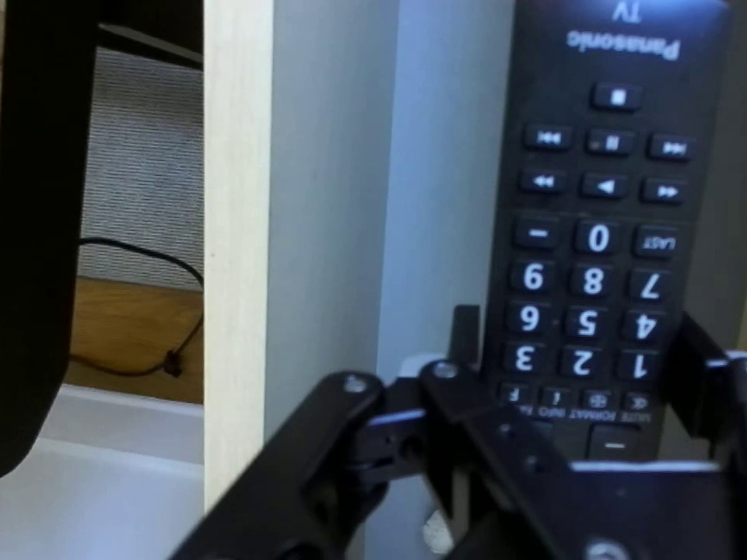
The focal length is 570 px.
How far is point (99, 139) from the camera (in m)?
1.09
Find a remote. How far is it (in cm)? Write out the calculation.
Pixel: (597, 211)
Opposite edges: (495, 213), (695, 234)
Size in the image = √((695 − 495)² + (234 − 213)²) = 201 px
Real size ≈ 4.9 cm
Depth = focal length × real size ÷ size in the image = 570 × 4.9 ÷ 201 = 13.9 cm
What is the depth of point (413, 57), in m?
0.37
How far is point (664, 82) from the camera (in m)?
0.13
